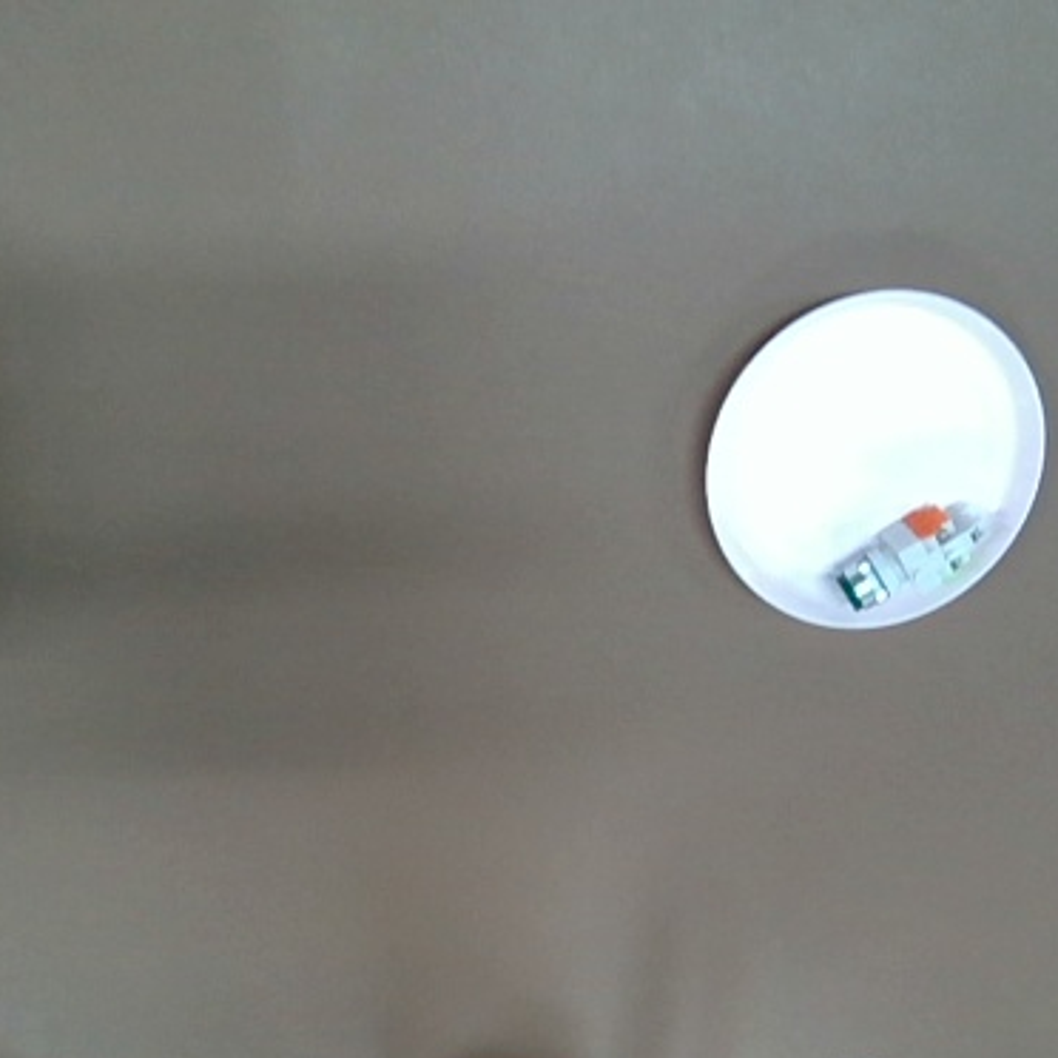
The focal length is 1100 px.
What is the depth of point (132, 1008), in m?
0.743
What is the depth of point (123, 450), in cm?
58.3
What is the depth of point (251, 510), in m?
0.600
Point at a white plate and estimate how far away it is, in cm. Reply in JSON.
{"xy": [885, 405], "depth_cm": 59.0}
